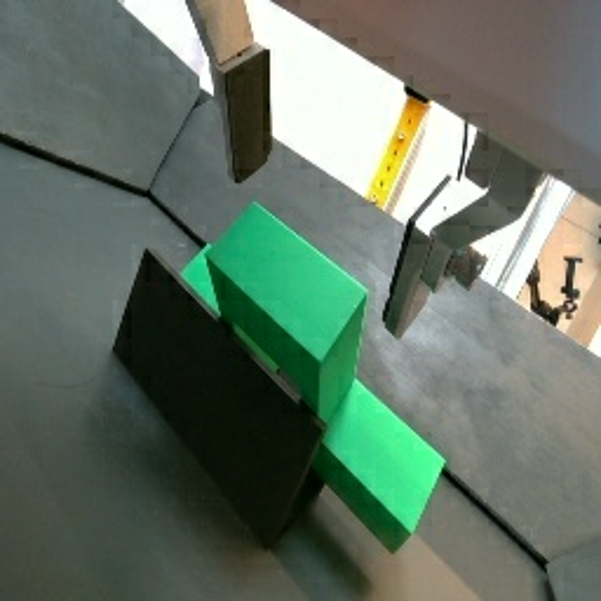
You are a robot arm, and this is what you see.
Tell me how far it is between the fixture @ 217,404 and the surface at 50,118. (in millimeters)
approx. 371 mm
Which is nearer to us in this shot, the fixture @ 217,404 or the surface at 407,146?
the fixture @ 217,404
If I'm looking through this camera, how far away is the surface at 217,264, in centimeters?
approx. 14.9 cm
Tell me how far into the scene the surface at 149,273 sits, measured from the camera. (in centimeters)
approx. 19.2 cm
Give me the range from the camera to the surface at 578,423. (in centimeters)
approx. 35.9 cm
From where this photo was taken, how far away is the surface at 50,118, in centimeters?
approx. 39.6 cm
